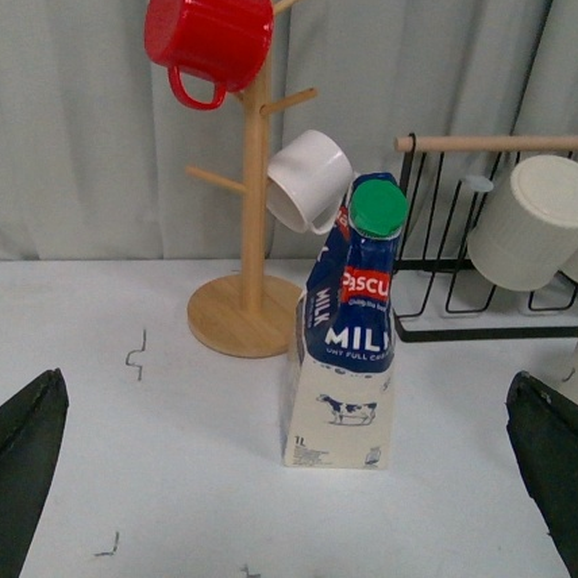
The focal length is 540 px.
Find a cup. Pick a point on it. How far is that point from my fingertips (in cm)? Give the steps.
Where the fingertips would meet: at (275, 375), depth ~ 10.2 cm
Cup: at (208, 24), depth ~ 35.5 cm
Forward = object depth - fingertip depth = 35.5 - 10.2 = 25.3 cm
Right of the fingertips ~ -2.2 cm
Down from the fingertips ~ -17.8 cm
Distance = sqrt(forward**2 + right**2 + down**2) = sqrt(25.3**2 + (-2.2)**2 + (-17.8)**2) = 31.0 cm
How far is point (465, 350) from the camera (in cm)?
50.2
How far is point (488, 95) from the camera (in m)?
0.518
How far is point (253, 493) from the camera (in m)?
0.371
